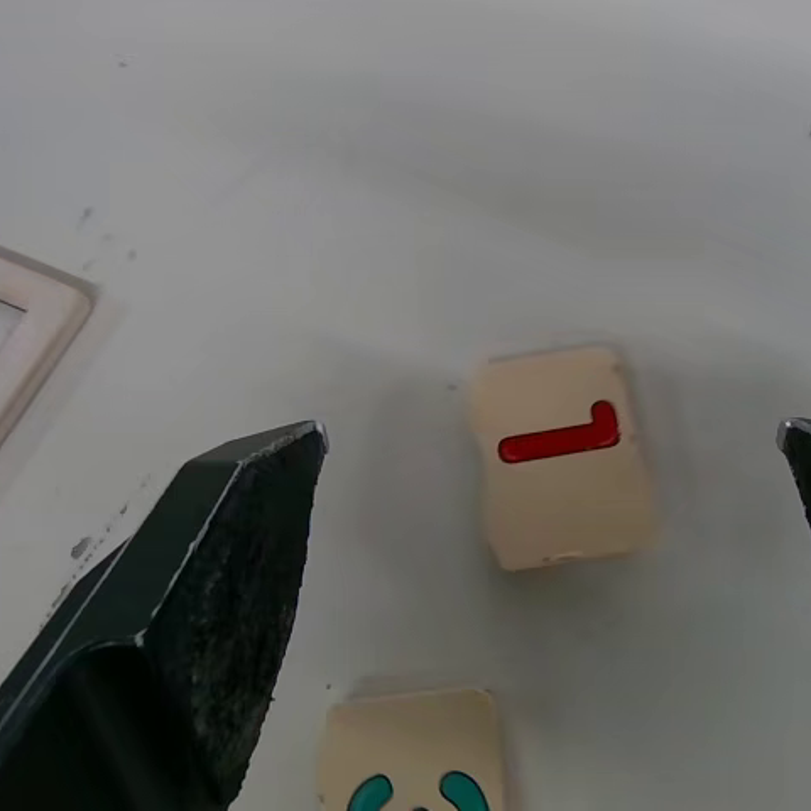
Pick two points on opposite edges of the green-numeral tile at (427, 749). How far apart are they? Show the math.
Real size ≈ 2.9 cm
Edges: (320, 749), (506, 749)
Apparent size = 506 - 320 = 186 px
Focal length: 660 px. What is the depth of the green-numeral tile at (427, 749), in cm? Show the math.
Depth = focal length * real size / apparent size = 660 * 2.9 / 186 = 10.3 cm
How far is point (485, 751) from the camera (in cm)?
10.0
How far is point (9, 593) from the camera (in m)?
0.116
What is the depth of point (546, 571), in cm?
11.0
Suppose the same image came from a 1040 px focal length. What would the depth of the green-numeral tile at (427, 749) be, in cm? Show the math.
Depth = focal length * real size / apparent size = 1040 * 2.9 / 186 = 16.2 cm
